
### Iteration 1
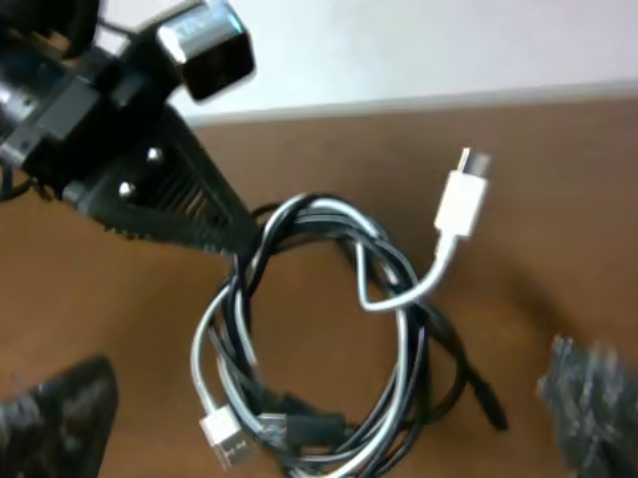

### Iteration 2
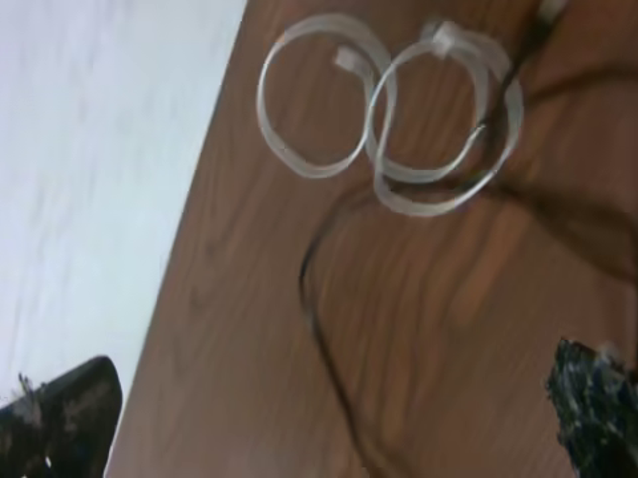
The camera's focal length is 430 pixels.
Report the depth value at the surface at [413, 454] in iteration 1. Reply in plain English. The camera is separated from the surface at [413, 454] in iteration 1 by 11.6 inches.
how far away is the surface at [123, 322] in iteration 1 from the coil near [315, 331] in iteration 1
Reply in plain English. Between the coil near [315, 331] in iteration 1 and the surface at [123, 322] in iteration 1, the distance is 10.8 inches.
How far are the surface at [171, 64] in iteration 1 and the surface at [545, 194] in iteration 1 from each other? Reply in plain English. The real-world distance between the surface at [171, 64] in iteration 1 and the surface at [545, 194] in iteration 1 is approximately 13.4 inches.
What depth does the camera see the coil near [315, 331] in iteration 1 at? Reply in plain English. Relative to the camera, the coil near [315, 331] in iteration 1 sits at a depth of 15.8 inches.
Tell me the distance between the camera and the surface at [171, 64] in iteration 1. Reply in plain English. Along the camera's viewing axis, the surface at [171, 64] in iteration 1 is 8.3 inches out.
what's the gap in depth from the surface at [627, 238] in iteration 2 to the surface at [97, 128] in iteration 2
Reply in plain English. Relative to the camera, the surface at [97, 128] in iteration 2 is deeper than the surface at [627, 238] in iteration 2 by 7.2 inches.
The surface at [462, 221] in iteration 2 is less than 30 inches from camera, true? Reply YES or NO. YES
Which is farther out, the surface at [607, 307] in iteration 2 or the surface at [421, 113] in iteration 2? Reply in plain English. Of the surface at [607, 307] in iteration 2 and the surface at [421, 113] in iteration 2, the one sitting further away is the surface at [421, 113] in iteration 2.
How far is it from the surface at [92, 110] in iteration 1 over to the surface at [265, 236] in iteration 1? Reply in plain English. The estimated distance from the surface at [265, 236] in iteration 1 to the surface at [92, 110] in iteration 1 is 3.7 inches.
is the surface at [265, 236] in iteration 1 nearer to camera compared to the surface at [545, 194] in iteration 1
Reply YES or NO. YES
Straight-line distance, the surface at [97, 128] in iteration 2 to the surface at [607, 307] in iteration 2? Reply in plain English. Going straight from the surface at [97, 128] in iteration 2 to the surface at [607, 307] in iteration 2 covers 17.1 inches.
